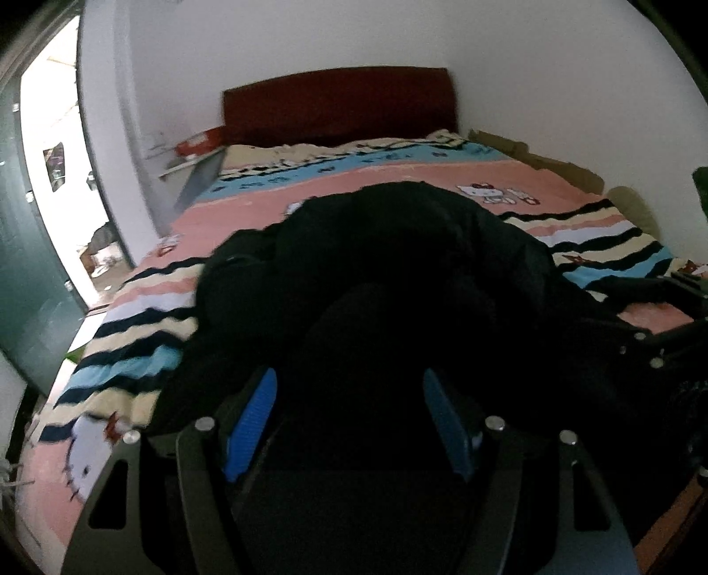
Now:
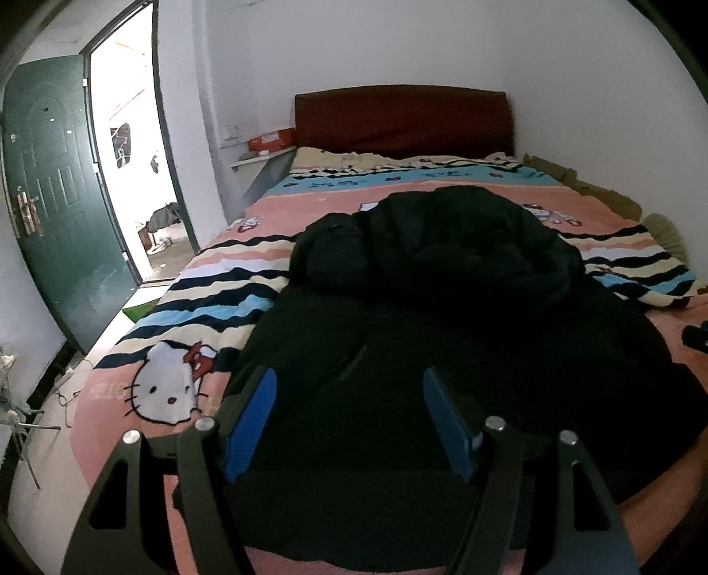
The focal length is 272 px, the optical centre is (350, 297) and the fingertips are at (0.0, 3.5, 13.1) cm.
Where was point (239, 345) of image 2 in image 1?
[146, 421]
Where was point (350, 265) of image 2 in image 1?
[253, 308]
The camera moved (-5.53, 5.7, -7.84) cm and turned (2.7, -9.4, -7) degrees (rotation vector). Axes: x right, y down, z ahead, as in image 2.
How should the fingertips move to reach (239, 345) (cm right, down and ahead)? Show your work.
Match in image 1: (146, 421)
Lens distortion: too large to triangulate
Depth ≈ 31.0 cm
Right of the camera ≈ -13.6 cm
Down from the camera ≈ 5.9 cm
Offset = (right, down, depth) - fingertips = (-13.6, 5.9, 31.0) - (0.0, 3.5, 13.1) = (-13.6, 2.4, 17.9) cm
Between the fingers? no
